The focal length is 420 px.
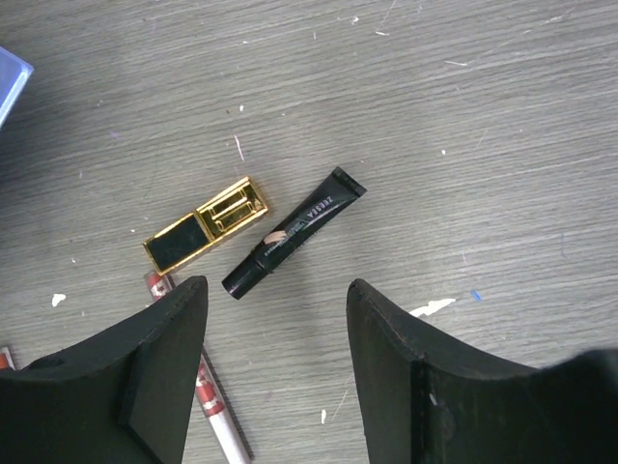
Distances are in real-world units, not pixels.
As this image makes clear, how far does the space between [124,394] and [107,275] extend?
212mm

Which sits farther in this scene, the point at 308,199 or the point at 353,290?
the point at 308,199

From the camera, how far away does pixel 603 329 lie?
9.64 inches

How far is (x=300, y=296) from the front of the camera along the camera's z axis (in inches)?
9.96

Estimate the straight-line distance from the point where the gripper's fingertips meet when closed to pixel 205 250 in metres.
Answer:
0.107

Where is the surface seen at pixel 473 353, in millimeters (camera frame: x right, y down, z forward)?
(32, 24, 83)

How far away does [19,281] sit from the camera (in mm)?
261

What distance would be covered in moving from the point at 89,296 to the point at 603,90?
1.091 feet

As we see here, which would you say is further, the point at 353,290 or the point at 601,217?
the point at 601,217

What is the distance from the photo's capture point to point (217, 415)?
0.242 metres

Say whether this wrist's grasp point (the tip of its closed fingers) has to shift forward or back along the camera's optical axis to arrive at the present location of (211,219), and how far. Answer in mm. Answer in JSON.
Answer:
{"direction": "forward", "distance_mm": 87}

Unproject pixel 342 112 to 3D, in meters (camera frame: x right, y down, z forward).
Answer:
(0.020, -0.072, 0.255)

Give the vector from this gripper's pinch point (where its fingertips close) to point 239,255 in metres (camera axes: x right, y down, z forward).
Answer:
(-0.030, -0.005, 0.107)

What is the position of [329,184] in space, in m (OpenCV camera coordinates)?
(0.012, -0.028, 0.246)

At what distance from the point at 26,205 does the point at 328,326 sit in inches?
8.33

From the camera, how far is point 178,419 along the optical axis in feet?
0.350

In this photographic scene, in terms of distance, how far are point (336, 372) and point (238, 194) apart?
121mm

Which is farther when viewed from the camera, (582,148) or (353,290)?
(582,148)

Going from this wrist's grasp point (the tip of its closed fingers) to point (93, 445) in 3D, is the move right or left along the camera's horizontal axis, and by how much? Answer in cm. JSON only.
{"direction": "left", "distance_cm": 2.0}

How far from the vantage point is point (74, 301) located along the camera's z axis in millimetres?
259

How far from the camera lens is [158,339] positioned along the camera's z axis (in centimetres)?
9.0

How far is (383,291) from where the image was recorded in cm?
25.1

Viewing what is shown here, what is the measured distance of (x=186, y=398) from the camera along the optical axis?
0.381 ft

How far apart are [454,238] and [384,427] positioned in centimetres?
17.2

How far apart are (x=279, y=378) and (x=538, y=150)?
20.3cm
